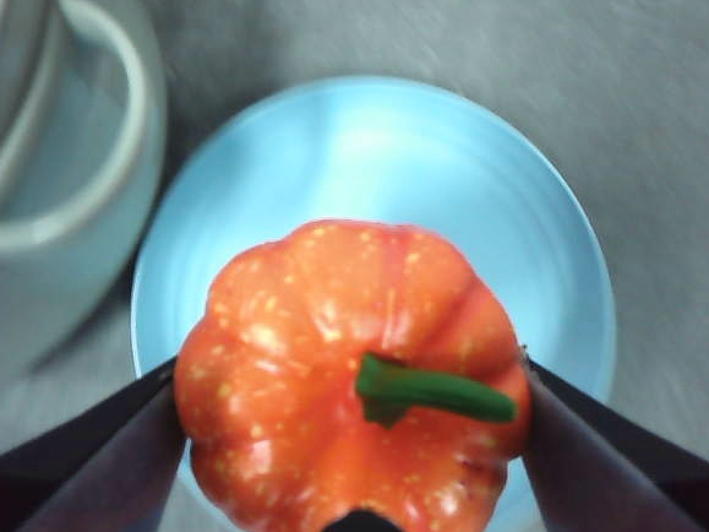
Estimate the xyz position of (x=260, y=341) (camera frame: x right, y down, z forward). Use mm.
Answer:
(-16, 13, 96)

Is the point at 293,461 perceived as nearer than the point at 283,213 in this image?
Yes

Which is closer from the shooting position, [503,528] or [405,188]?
[503,528]

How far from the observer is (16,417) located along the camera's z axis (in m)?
0.25

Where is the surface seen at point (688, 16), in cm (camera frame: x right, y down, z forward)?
(17.1, -12.8, 28.3)

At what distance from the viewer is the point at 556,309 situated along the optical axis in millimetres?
253

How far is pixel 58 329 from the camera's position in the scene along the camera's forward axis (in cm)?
21.8

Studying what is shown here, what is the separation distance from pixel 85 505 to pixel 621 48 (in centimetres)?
30.1

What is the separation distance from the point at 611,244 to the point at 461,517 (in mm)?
207

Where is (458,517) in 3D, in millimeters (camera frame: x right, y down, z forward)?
(18, 42, 94)

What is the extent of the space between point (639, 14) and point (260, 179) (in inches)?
8.30

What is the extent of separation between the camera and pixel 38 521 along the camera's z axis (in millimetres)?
73

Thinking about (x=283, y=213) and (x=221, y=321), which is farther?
(x=283, y=213)

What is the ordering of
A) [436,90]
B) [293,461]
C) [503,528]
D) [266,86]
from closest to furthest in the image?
[293,461] < [503,528] < [436,90] < [266,86]

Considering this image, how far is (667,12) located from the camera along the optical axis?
0.28 meters

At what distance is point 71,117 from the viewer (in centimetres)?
16.1

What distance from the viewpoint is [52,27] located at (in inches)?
5.92

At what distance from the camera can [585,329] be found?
24.1 cm

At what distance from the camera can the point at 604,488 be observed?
0.09 metres

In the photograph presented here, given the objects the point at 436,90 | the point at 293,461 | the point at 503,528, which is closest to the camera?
the point at 293,461

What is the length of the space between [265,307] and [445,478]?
4.2cm

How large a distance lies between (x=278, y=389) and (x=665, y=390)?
8.89 inches

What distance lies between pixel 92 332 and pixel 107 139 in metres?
0.12
